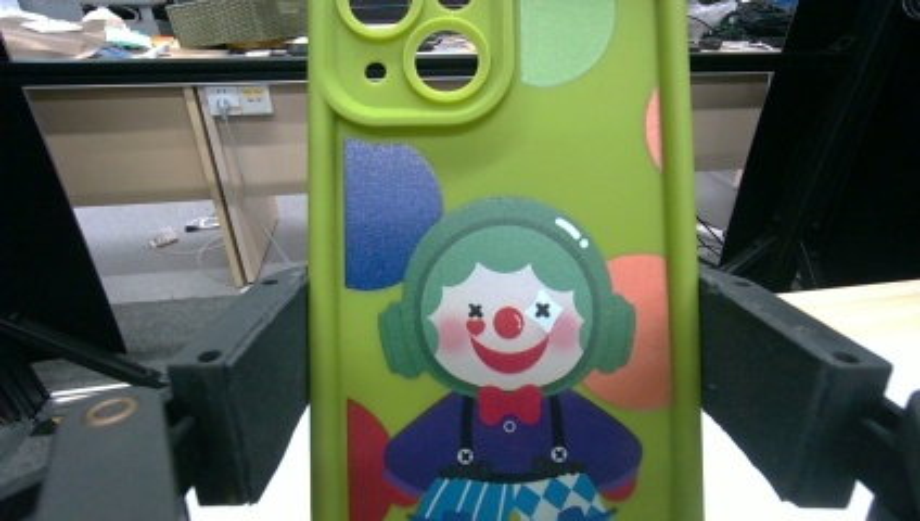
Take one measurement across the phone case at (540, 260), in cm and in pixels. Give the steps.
True size ≈ 6.6 cm
Endpoints: (309, 260), (695, 260)
Size in the image = 695 − 309 = 386 px
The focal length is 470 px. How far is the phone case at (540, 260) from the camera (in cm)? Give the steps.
Distance from the camera = focal length × true size / size in the image = 470 × 6.6 / 386 = 8.0 cm
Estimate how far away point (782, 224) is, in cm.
129.6
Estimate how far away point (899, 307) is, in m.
0.496
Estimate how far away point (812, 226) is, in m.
1.272
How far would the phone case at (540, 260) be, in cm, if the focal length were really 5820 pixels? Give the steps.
Distance from the camera = focal length × true size / size in the image = 5820 × 6.6 / 386 = 99.5 cm
